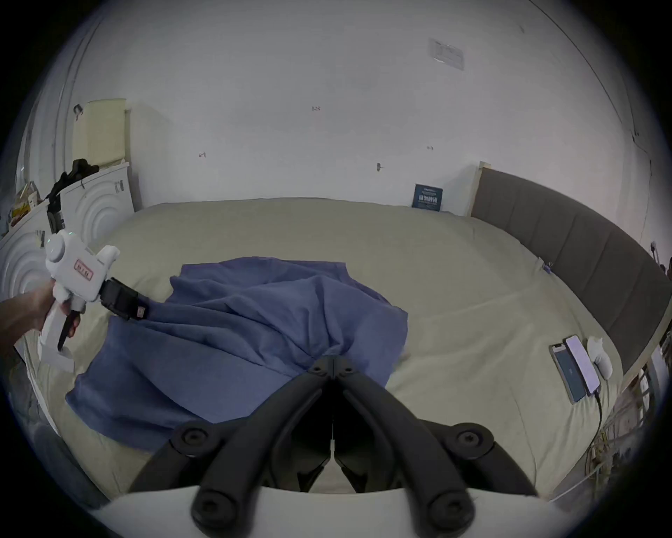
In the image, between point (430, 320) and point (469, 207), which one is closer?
point (430, 320)

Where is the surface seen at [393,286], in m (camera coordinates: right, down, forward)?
(0.108, 0.032, 0.364)

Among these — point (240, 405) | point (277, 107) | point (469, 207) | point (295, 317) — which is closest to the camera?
point (240, 405)

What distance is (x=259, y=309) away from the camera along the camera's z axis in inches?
8.74

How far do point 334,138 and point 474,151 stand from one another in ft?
2.584

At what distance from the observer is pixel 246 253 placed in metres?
0.427

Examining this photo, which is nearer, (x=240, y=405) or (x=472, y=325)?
(x=240, y=405)

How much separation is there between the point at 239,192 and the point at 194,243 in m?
0.622

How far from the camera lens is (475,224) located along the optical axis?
767 millimetres

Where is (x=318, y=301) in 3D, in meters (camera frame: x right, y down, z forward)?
(-0.021, 0.038, 0.237)

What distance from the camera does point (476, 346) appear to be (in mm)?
246

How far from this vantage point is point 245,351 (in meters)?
0.191

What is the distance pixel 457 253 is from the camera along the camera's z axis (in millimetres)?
500

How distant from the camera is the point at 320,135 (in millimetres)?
824

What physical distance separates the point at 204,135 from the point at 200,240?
789mm

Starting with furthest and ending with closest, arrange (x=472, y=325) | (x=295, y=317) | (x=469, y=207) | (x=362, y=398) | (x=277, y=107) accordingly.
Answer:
1. (x=469, y=207)
2. (x=277, y=107)
3. (x=472, y=325)
4. (x=295, y=317)
5. (x=362, y=398)

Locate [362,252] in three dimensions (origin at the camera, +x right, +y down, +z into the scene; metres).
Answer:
(0.063, -0.042, 0.468)

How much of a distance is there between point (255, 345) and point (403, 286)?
0.915ft

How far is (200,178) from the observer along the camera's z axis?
894 millimetres

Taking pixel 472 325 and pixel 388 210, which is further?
pixel 388 210

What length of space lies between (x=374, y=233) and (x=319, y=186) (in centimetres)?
53.7

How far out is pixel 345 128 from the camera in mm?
807

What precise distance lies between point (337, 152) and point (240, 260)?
779mm
